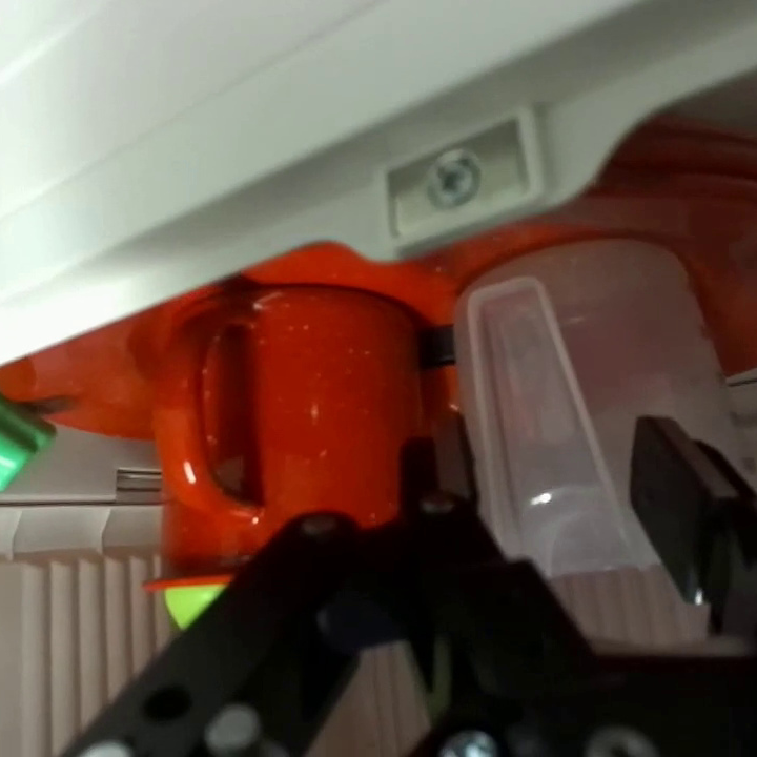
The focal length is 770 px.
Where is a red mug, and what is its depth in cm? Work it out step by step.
Location: (327, 380)
Edge pixels: (155, 436), (421, 416)
Apparent size = sqrt((421 - 155)^2 + (436 - 416)^2) = 267 px
Physical size ≈ 7.4 cm
Distance = focal length * physical size / apparent size = 770 * 7.4 / 267 = 21.3 cm
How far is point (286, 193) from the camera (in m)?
0.10
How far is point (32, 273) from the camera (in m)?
0.12
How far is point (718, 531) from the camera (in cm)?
12.7
